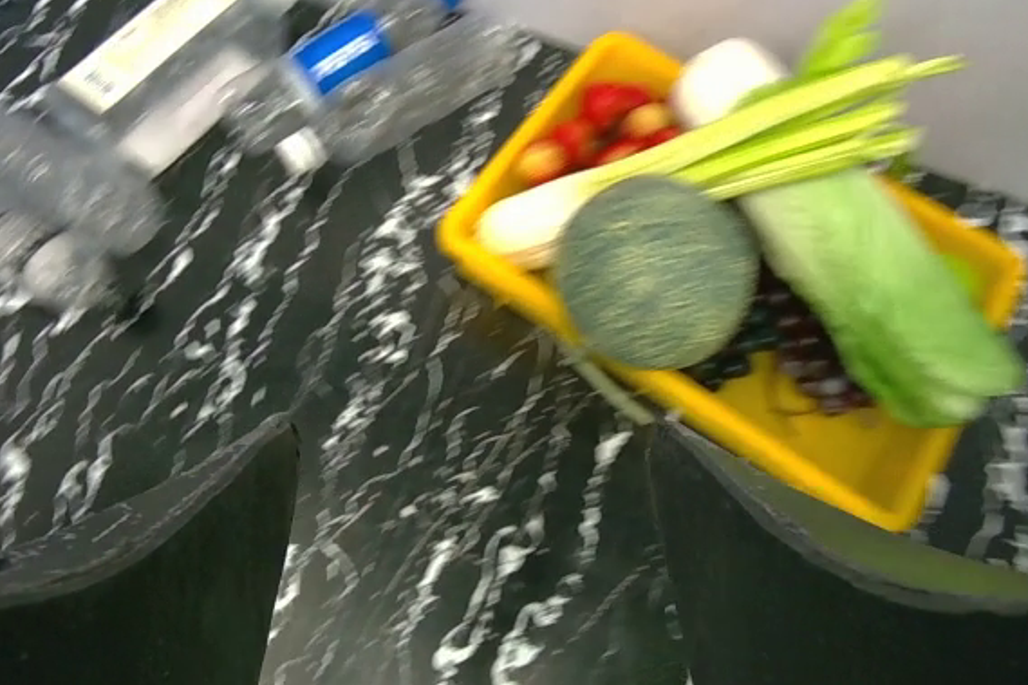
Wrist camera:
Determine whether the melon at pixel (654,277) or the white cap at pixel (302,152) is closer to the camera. It looks like the melon is nearer.
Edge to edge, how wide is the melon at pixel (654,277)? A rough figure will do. My estimate is 0.12 m.
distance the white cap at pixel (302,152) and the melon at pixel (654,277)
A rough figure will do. I'd say 0.32 m.
